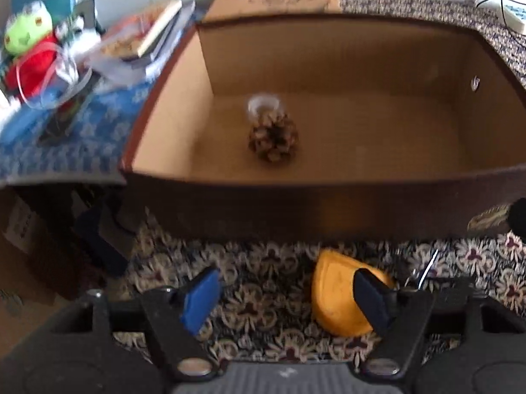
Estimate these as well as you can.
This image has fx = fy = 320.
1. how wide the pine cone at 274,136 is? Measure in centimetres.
4
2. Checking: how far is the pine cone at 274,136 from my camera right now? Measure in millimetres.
295
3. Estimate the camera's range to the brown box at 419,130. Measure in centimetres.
33
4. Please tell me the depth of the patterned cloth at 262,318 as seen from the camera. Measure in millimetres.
233
